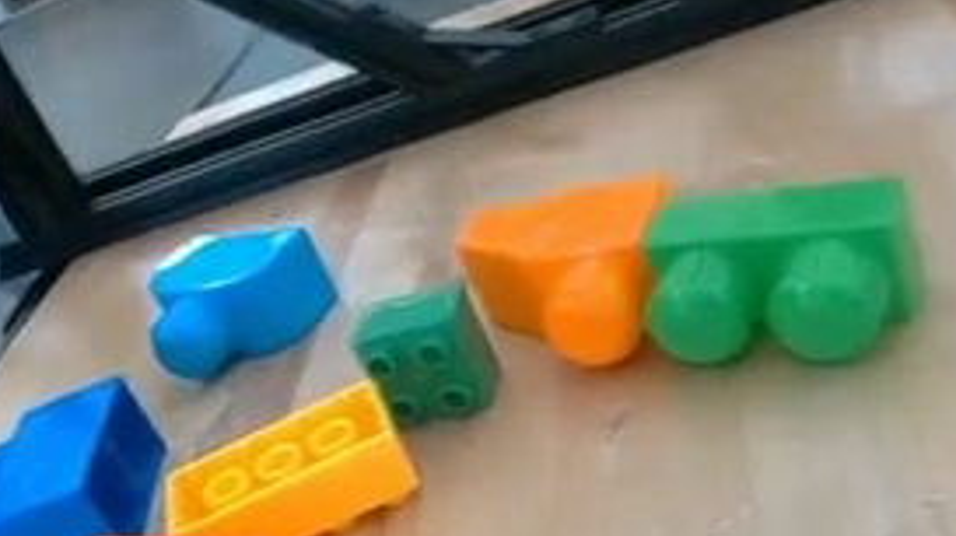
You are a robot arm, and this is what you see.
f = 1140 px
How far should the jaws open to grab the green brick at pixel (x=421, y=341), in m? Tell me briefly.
The real width of the green brick at pixel (x=421, y=341) is roughly 0.034 metres.
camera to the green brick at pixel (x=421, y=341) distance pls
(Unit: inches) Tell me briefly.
From the viewpoint of this photo, the green brick at pixel (x=421, y=341) is 12.3 inches away.
